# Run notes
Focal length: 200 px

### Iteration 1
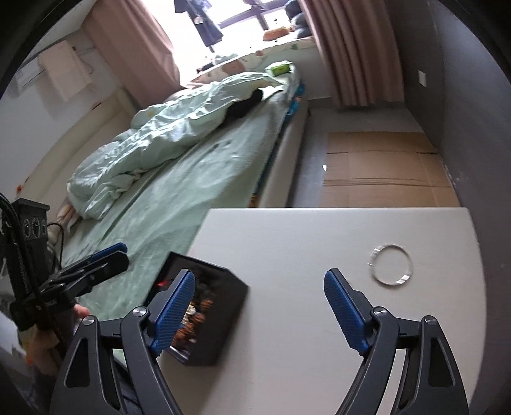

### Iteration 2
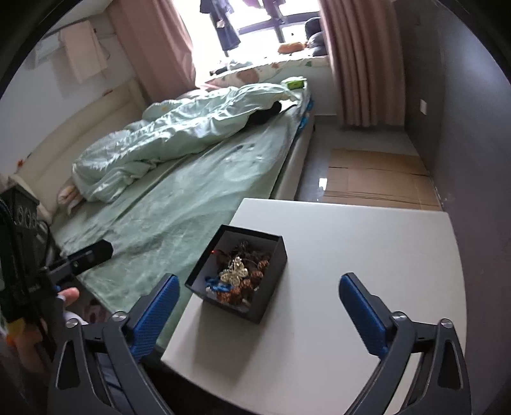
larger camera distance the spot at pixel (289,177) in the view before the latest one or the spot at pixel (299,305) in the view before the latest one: The spot at pixel (289,177) in the view before the latest one.
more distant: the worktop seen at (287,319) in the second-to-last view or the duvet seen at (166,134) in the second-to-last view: The duvet.
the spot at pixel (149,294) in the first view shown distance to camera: 21.5 cm.
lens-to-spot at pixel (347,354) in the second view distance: 18.3 cm.
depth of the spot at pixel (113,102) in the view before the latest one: 157.2 cm.
